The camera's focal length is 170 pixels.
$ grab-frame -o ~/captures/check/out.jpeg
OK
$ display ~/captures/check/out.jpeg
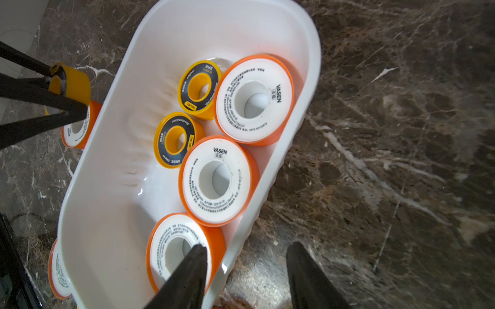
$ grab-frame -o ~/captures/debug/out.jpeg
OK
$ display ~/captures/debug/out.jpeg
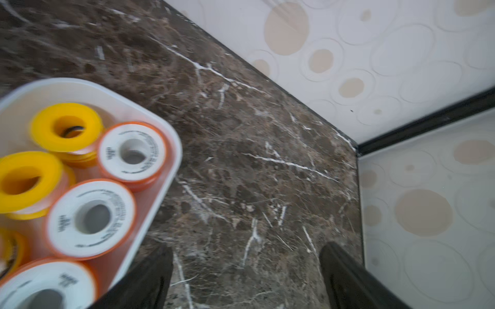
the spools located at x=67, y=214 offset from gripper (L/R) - 17.3 cm left
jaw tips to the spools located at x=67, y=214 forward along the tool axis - 5.9 cm
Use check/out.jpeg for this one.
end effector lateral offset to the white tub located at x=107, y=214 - 15.8 cm left
